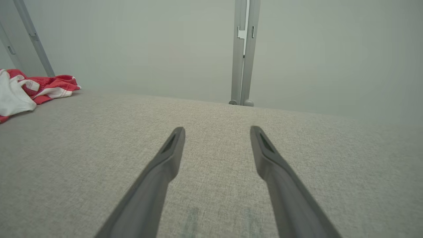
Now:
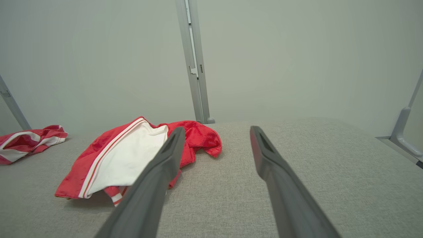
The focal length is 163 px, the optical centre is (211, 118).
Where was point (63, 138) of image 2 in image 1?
[70, 92]
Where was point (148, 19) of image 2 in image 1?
out of view
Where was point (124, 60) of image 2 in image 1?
[156, 8]
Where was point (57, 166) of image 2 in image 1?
[44, 127]
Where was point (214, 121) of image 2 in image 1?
[252, 104]
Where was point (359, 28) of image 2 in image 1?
out of view
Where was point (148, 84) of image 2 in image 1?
[180, 44]
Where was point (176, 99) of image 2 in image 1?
[211, 70]
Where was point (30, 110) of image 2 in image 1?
[53, 58]
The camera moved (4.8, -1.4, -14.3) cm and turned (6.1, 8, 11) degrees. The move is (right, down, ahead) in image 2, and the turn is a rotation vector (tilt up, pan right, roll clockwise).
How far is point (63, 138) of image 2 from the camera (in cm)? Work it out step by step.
Match in image 1: (70, 92)
Lens distortion: too large to triangulate
Depth by eye ~ 47.6 cm
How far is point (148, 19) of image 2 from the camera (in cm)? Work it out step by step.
Match in image 1: out of view, so can't triangulate
Depth by eye ~ 57.6 cm
